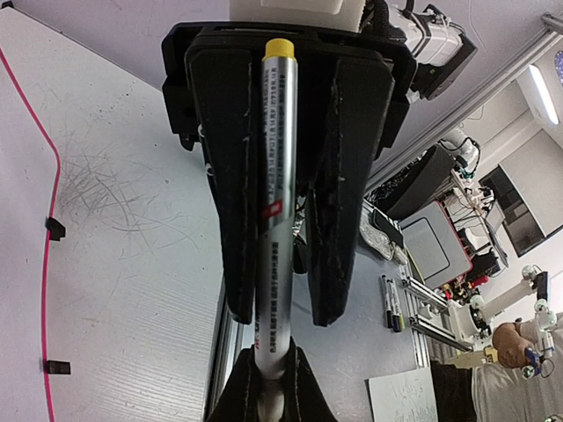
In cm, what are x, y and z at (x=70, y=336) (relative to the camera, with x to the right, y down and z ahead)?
(-22.0, 14.2, 25.2)

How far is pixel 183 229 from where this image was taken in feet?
1.44

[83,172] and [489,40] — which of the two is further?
[489,40]

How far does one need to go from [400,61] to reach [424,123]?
63.2cm

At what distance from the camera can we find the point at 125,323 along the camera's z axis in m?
0.30

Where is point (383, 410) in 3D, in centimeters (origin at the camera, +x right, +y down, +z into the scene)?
(20.6, 38.6, 45.0)

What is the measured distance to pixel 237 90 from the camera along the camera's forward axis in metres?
0.08

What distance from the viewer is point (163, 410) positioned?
269 millimetres

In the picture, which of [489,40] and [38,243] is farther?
[489,40]

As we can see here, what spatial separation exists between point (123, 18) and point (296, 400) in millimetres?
696

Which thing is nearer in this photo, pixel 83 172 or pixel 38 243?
pixel 38 243

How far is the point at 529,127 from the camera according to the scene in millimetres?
3735

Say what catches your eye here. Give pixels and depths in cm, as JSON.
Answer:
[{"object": "silver marker", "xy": [277, 176], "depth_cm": 7.7}]

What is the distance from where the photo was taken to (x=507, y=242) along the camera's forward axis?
162.24 inches

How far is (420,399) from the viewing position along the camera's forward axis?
1.741 ft

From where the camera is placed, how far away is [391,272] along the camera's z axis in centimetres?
75.7

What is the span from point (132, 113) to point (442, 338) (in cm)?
97.5

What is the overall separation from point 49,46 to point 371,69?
0.66 metres
